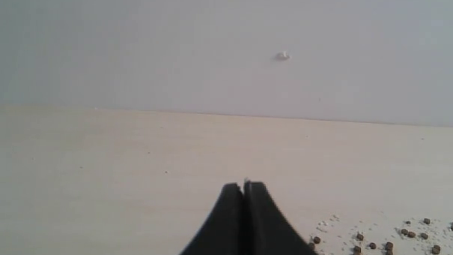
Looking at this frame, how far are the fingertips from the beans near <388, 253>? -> 0.352 metres.
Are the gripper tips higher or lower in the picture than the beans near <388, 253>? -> Higher.
